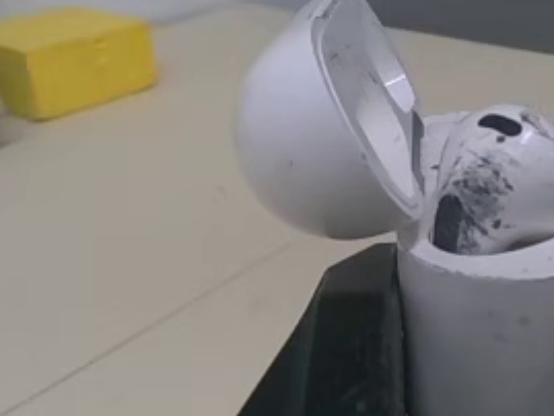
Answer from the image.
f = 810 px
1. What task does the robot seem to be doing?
It seems to be handling an earbud case with its lid open, perhaps to take out or put in an earbud.
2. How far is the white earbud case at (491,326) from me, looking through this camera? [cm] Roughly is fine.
approximately 7 cm
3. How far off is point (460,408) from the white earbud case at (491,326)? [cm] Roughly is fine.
approximately 1 cm
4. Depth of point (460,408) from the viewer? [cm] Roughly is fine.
approximately 8 cm
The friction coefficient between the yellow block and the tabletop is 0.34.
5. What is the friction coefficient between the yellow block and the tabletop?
It is 0.34.
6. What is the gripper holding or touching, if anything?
A dark gripper finger appears to be against the white earbud case.
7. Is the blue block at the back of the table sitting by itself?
The block at the back is yellow, not blue, and it sits away from the white case.
